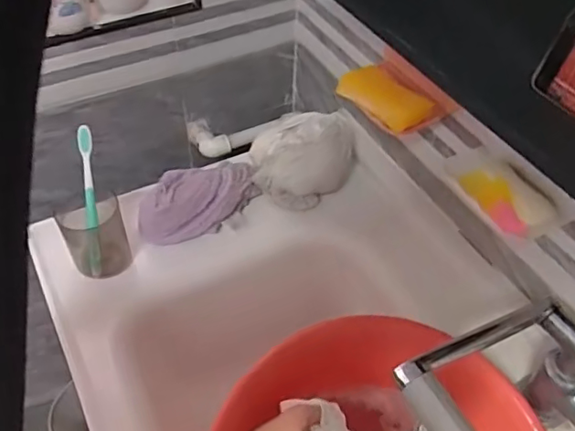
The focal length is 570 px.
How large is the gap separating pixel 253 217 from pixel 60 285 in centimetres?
26.7

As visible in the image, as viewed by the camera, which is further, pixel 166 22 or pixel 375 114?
pixel 166 22

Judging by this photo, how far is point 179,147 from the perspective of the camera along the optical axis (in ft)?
3.449

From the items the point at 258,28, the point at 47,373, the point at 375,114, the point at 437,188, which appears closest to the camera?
the point at 375,114

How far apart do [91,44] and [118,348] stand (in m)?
0.457

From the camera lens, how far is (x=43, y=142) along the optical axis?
2.952 ft

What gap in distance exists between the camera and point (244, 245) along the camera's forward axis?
77.9 cm

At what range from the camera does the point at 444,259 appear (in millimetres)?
807

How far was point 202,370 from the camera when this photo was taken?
31.38 inches

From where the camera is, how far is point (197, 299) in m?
0.752

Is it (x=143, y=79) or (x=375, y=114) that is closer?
(x=375, y=114)

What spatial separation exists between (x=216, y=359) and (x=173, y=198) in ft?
0.791

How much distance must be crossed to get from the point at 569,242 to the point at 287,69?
65.3 centimetres

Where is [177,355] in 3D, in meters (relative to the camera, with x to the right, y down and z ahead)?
(-0.150, 0.192, 0.775)

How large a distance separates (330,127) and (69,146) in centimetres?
43.1

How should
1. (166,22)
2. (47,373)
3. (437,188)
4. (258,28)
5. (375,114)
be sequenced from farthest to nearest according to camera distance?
(47,373)
(258,28)
(166,22)
(437,188)
(375,114)

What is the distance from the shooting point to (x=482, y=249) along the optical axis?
0.747 m

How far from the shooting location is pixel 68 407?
135.6cm

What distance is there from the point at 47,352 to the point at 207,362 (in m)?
0.629

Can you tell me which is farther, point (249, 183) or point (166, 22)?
point (166, 22)

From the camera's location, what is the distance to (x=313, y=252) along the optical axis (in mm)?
794

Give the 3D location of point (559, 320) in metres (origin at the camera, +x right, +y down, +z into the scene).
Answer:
(0.240, 0.093, 0.497)

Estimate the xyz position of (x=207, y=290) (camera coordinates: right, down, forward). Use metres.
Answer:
(-0.106, 0.100, 0.751)
